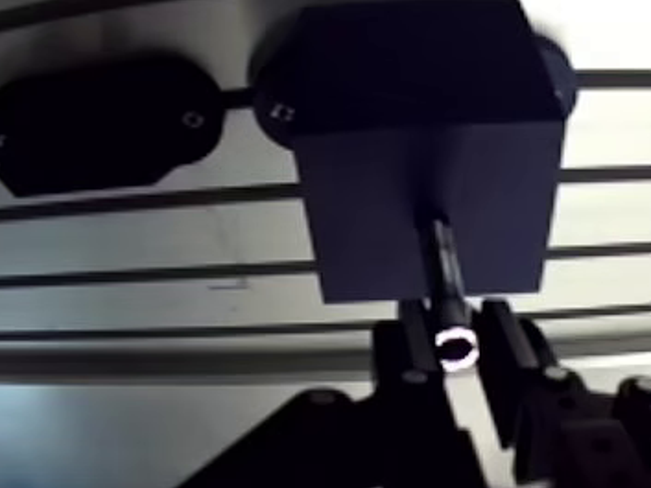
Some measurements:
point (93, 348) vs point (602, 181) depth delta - 0.110 m
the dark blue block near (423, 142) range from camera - 0.188 m
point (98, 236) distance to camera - 0.324 m
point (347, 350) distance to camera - 0.389 m
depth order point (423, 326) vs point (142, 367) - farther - point (142, 367)
